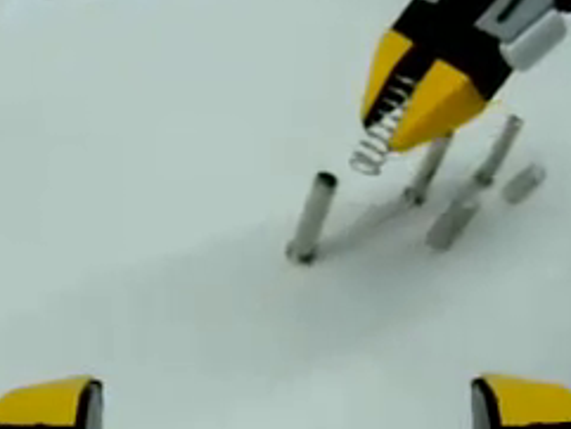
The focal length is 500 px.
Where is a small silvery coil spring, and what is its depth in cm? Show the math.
Position in the image: (373, 150)
Endpoints: (363, 171), (405, 78)
Size in pixels = √((405 − 363)² + (171 − 78)²) = 102 px
Actual size ≈ 4.9 cm
Depth = focal length × actual size ÷ size in pixels = 500 × 4.9 ÷ 102 = 24.0 cm
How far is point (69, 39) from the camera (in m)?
0.411
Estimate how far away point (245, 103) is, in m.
0.384
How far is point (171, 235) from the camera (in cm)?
27.1
